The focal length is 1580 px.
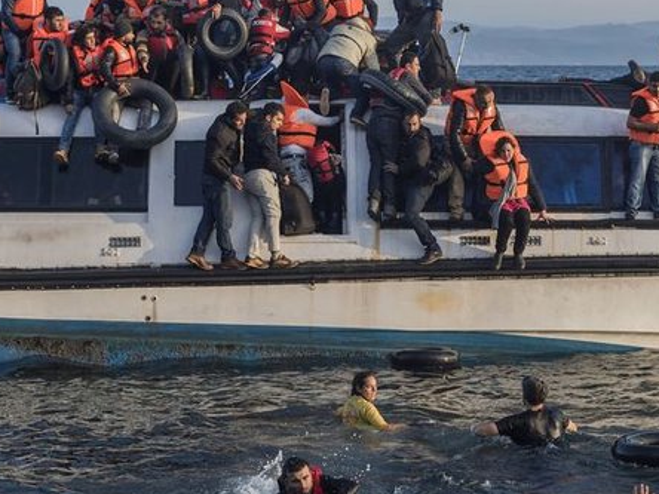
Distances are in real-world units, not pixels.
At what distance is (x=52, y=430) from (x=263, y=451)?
2.18 metres

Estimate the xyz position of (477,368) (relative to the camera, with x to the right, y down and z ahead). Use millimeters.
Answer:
(1601, 1320, 17038)

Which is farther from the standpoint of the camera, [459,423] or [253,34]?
[253,34]

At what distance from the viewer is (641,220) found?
55.8ft

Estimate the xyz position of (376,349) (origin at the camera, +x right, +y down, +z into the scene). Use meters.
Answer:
(0.51, 1.12, 17.19)

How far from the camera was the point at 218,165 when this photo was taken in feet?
54.6

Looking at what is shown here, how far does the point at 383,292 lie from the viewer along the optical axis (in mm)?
16991

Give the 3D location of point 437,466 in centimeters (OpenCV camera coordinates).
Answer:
(95, 195, 1394)

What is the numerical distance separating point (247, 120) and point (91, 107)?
68.5 inches

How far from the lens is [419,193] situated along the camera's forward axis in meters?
16.9

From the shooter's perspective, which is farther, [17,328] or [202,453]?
[17,328]

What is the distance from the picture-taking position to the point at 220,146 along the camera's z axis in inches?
656

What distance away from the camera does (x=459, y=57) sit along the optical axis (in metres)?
19.5

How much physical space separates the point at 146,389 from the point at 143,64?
3.67 m

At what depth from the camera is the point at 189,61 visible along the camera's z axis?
17929mm

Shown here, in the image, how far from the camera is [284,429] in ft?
49.7

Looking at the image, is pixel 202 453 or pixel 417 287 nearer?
pixel 202 453

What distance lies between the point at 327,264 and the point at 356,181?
1.05m

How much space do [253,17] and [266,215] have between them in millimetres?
3547

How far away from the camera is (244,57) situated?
61.0 ft

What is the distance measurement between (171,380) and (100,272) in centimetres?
137
